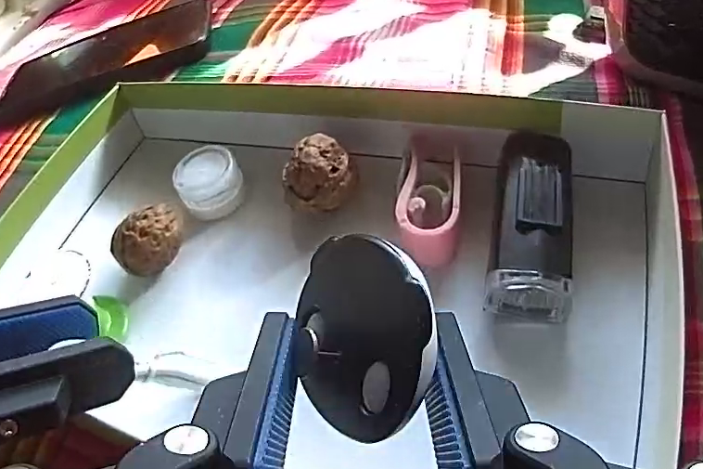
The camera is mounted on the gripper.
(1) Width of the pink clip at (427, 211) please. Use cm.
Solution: 2.1 centimeters
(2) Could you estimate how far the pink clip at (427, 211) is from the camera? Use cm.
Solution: 19.4 centimeters
